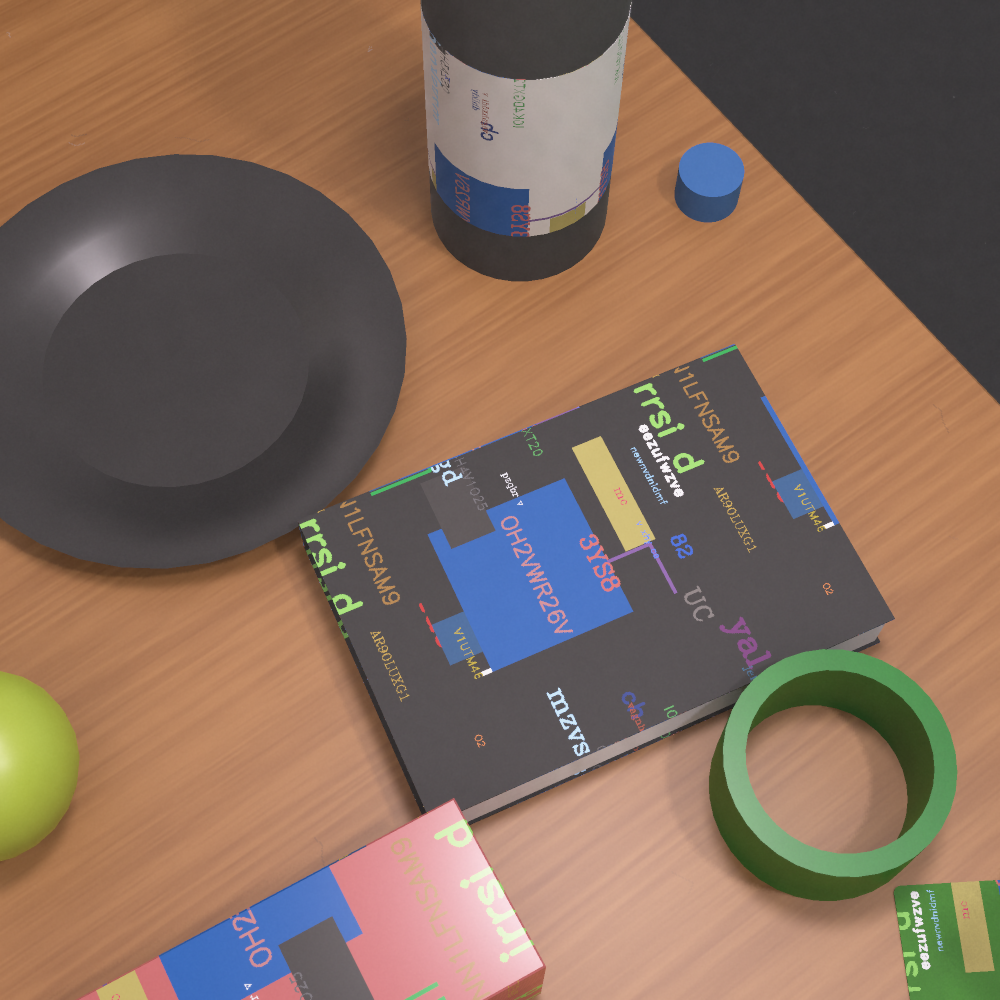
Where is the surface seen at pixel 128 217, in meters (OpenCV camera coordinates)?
(-0.182, -0.138, 0.833)

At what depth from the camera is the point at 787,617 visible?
2.395 ft

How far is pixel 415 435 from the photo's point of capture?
79.9 cm

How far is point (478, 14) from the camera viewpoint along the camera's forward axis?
2.175ft

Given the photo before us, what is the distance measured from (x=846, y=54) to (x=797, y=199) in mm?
1255

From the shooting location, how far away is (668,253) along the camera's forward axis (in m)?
0.84

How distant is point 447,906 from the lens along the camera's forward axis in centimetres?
64.1

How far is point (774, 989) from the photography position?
69.6 cm

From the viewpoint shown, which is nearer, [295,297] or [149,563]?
[149,563]

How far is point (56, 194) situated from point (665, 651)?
371 mm

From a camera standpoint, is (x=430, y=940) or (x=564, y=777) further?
(x=564, y=777)

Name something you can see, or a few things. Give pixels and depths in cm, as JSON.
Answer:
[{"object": "book", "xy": [588, 584], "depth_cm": 73.5}]

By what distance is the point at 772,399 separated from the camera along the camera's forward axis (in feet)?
2.65

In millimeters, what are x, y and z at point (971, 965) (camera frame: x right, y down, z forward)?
(194, 191, 700)

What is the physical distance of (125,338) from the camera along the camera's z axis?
81.4 centimetres

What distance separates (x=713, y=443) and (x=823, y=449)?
0.07 metres

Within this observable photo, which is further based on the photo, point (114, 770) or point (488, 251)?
point (488, 251)

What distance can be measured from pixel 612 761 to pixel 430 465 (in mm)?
163
